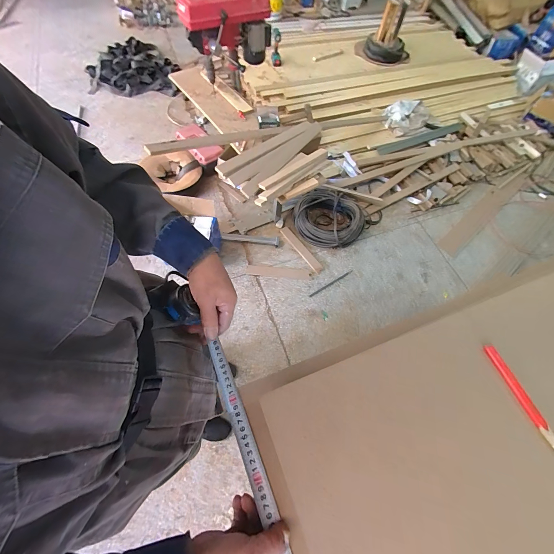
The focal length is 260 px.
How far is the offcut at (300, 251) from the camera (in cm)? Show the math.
Edge pixels: (281, 228), (320, 271)
Real size ≈ 37.5 cm
Apparent size = √((320 - 281)² + (271 - 228)²) = 58 px
Distance = focal length · real size / apparent size = 260 · 37.5 / 58 = 168.1 cm
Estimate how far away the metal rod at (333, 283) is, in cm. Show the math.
Edge pixels: (308, 297), (352, 271)
Real size ≈ 30.6 cm
Apparent size = √((352 - 308)² + (297 - 271)²) = 51 px
Distance = focal length · real size / apparent size = 260 · 30.6 / 51 = 156.0 cm
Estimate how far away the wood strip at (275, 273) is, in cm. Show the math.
Edge pixels: (246, 269), (311, 275)
Real size ≈ 40.2 cm
Apparent size = √((311 - 246)² + (275 - 269)²) = 65 px
Distance = focal length · real size / apparent size = 260 · 40.2 / 65 = 160.8 cm
